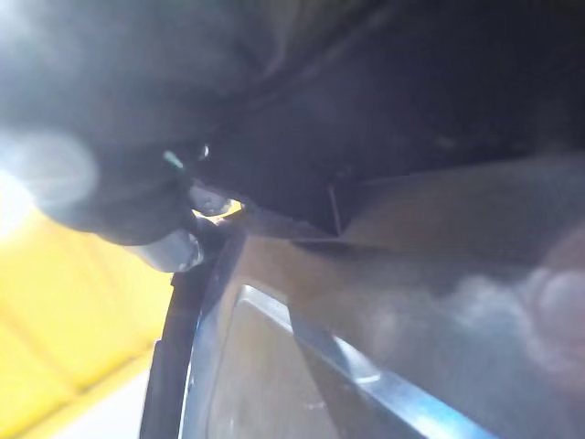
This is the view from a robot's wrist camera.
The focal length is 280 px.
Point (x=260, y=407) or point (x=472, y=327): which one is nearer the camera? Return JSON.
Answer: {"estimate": "point (x=472, y=327)"}
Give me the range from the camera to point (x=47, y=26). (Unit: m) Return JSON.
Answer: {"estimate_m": 0.039}
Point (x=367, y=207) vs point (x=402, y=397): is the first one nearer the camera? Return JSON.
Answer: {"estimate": false}
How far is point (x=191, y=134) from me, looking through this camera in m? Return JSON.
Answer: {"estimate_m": 0.058}
